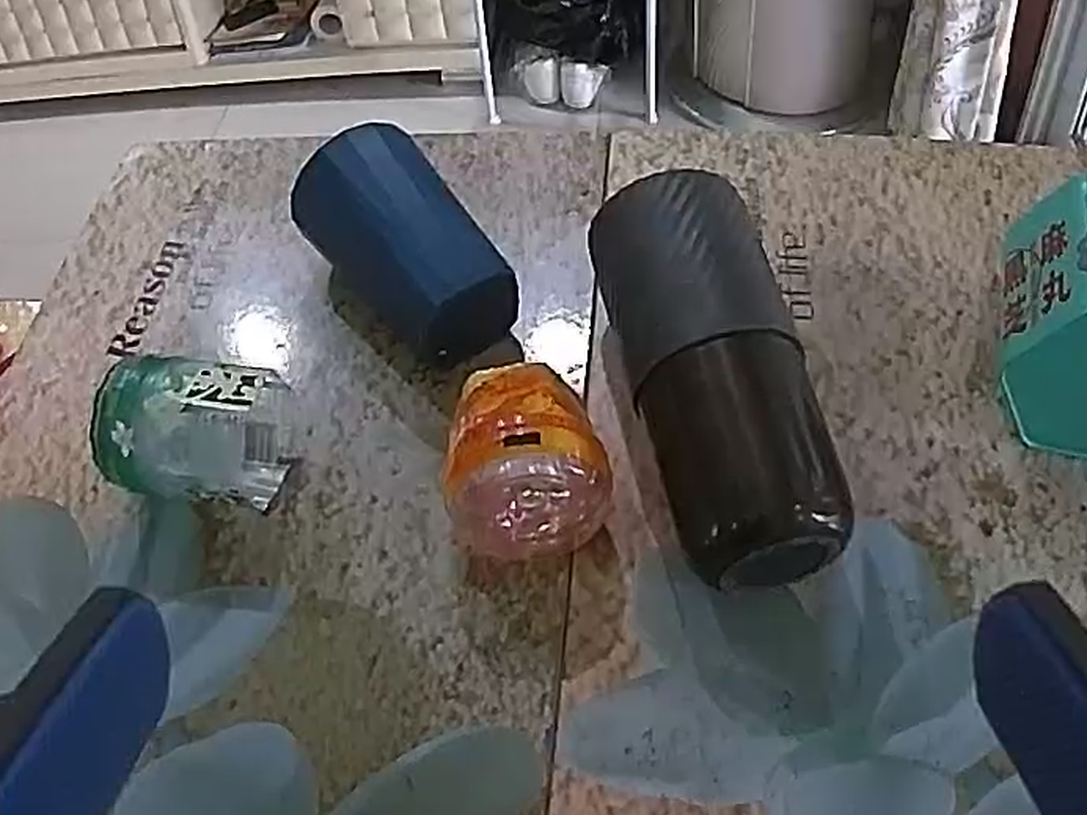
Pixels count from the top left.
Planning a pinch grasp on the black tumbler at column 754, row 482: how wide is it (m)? 0.068 metres or so.
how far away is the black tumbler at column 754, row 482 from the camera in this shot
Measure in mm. About 343 millimetres from the camera.
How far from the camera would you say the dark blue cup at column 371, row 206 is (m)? 0.448 metres.
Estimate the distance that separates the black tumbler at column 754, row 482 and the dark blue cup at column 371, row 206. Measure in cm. I'd say 22.3 centimetres.
